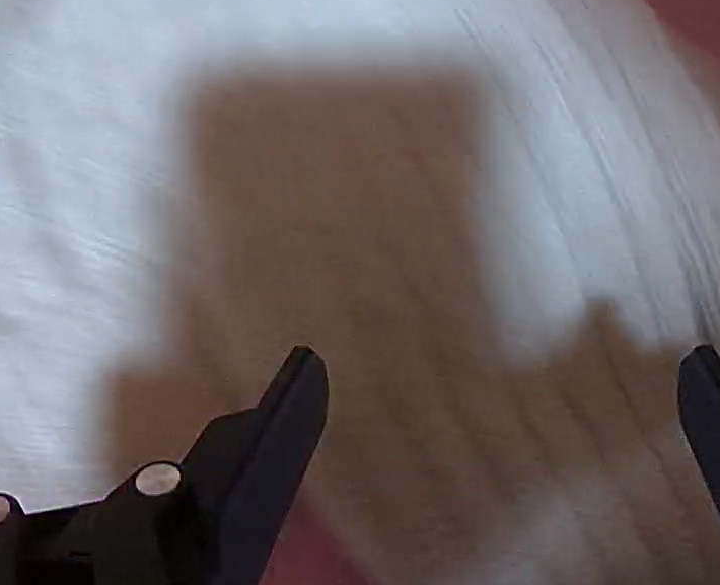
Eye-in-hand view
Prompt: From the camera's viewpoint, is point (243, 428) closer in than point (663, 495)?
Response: yes

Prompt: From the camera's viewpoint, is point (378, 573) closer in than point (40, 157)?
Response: yes

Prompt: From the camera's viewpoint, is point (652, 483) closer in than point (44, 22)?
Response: yes

